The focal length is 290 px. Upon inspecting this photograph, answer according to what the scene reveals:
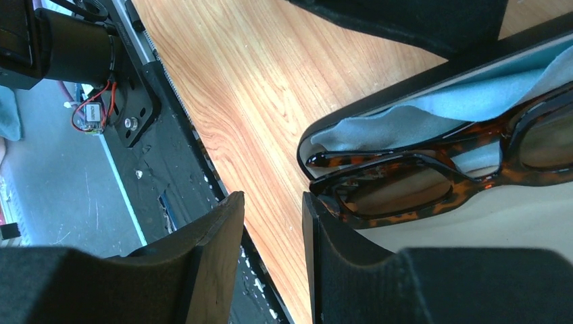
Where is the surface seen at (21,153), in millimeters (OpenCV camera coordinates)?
(-472, -12, 519)

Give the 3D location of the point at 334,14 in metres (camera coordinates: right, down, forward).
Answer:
(0.013, -0.039, 0.077)

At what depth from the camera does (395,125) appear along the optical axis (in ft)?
0.399

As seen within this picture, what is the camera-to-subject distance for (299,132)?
0.642 feet

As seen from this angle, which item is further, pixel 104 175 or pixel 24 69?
pixel 104 175

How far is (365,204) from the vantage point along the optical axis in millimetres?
150

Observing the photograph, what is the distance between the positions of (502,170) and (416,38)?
0.214 ft

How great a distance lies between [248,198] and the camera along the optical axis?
0.226m

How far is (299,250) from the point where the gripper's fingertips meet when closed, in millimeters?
71

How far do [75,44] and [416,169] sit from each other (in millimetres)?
306

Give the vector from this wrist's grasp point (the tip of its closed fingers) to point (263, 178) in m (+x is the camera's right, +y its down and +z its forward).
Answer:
(-0.009, -0.006, 0.067)

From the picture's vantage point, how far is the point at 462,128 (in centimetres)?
11.6

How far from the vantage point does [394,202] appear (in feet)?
0.467

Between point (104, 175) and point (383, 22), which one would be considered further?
point (104, 175)

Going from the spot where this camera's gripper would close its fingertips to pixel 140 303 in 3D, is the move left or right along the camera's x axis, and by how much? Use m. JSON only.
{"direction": "left", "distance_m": 0.019}

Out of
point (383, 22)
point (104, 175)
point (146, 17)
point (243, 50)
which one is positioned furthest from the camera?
point (104, 175)

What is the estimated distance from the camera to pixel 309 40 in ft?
0.615

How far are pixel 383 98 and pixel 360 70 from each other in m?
0.059

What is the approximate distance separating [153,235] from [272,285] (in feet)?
0.475

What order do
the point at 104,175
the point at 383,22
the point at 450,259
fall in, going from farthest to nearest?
the point at 104,175, the point at 383,22, the point at 450,259

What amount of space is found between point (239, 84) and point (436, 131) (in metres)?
0.149

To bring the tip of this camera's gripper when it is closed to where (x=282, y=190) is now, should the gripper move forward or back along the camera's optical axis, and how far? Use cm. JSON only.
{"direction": "forward", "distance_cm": 5.8}

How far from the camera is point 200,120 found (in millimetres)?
251

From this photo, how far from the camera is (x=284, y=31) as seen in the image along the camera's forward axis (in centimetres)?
19.8

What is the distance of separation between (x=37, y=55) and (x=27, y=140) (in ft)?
1.148

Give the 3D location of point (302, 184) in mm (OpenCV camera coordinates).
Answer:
(13, 16, 197)

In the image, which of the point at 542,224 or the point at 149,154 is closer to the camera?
the point at 542,224
